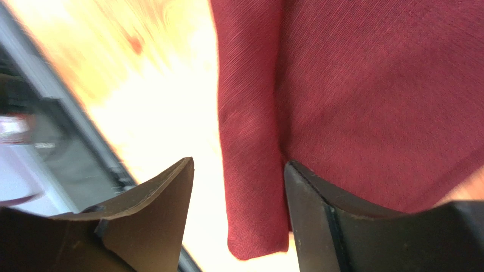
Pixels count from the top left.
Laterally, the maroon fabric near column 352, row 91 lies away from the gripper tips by 76 mm to the right.
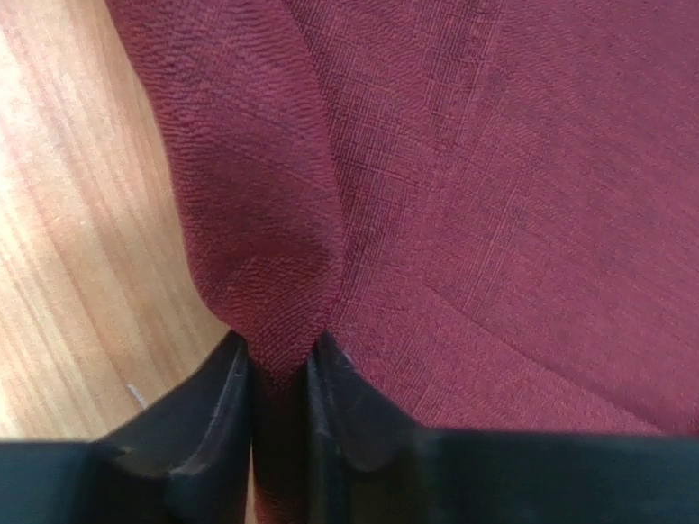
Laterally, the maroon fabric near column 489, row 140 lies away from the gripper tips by 63 mm to the right.
